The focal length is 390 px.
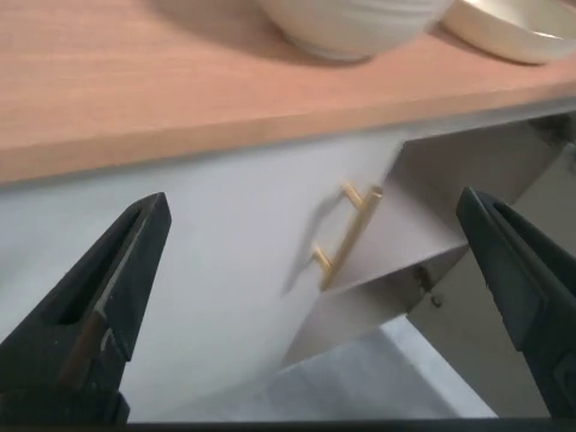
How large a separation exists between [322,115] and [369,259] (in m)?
0.45

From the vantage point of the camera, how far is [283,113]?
22.0 centimetres

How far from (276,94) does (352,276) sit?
1.410 ft

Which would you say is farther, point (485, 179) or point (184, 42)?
point (485, 179)

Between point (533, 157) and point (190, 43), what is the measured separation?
0.59m

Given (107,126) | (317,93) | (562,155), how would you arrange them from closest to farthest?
(107,126) < (317,93) < (562,155)

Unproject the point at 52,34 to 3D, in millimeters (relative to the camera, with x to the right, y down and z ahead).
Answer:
(-141, -109, 232)

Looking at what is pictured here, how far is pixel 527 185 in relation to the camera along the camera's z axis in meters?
0.65

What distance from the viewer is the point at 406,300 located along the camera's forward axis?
0.96m

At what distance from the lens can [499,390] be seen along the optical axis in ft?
2.68

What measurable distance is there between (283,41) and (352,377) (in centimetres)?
85.7

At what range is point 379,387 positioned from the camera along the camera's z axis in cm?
94.9

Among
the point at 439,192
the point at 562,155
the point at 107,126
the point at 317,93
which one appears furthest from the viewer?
the point at 439,192

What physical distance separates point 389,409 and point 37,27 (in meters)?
0.97

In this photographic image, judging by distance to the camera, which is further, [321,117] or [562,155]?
[562,155]

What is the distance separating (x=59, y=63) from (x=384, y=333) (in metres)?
1.01

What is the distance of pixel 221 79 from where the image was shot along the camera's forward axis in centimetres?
23.4

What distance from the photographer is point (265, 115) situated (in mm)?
215

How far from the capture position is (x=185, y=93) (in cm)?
21.5

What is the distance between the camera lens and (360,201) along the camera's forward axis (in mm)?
381

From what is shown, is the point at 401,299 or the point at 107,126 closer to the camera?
the point at 107,126

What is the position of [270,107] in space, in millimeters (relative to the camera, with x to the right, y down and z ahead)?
(-10, -61, 222)

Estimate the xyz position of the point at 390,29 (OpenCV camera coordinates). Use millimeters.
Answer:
(63, -115, 241)
